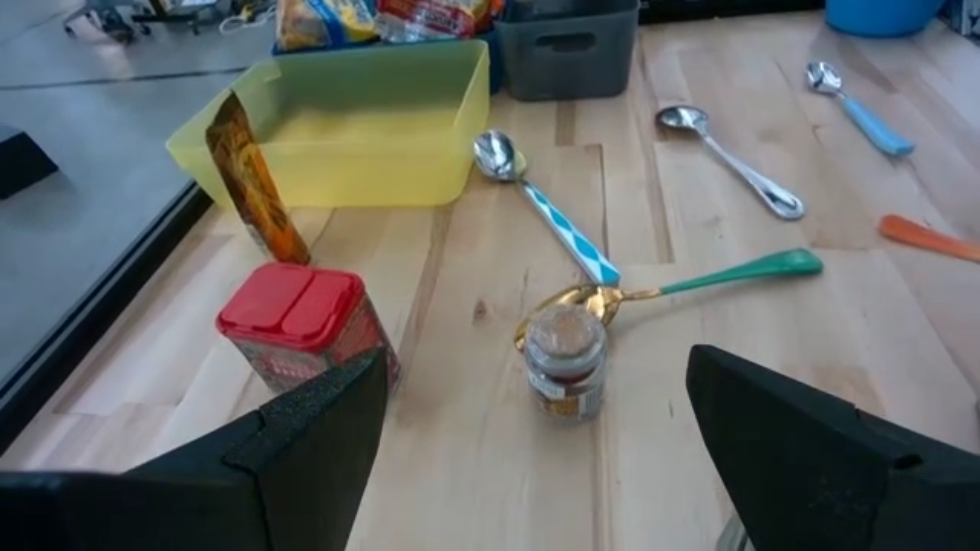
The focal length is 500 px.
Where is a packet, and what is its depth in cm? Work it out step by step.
Pixel: (233, 146)
Edge pixels: (231, 195), (270, 177)
Size in pixels = √((270 − 231)² + (195 − 177)²) = 43 px
Real size ≈ 2.8 cm
Depth = focal length × real size ÷ size in pixels = 500 × 2.8 ÷ 43 = 32.6 cm
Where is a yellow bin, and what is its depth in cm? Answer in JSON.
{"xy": [369, 114], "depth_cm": 54.5}
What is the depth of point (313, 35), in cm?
53.2
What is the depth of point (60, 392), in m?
0.323
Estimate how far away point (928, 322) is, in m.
0.275
